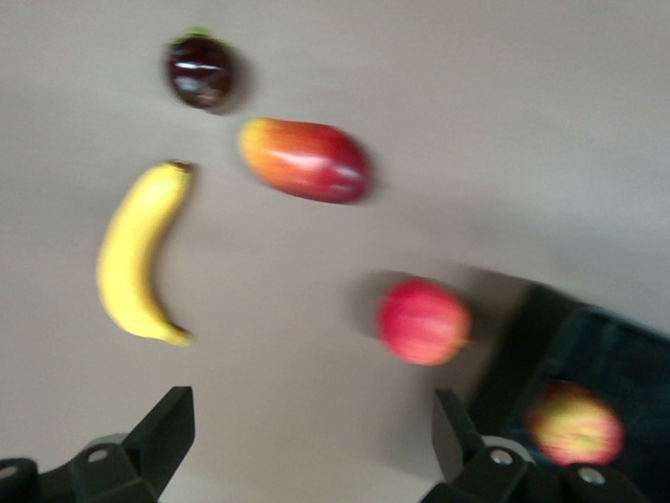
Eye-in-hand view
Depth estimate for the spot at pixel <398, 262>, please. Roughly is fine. about 16 inches
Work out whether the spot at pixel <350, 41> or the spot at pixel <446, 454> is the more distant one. the spot at pixel <350, 41>
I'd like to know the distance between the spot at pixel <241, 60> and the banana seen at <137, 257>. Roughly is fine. about 8 inches
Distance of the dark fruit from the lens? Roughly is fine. about 13 inches
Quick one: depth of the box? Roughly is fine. about 14 inches
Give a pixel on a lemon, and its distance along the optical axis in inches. No lemon in view, so I can't say.
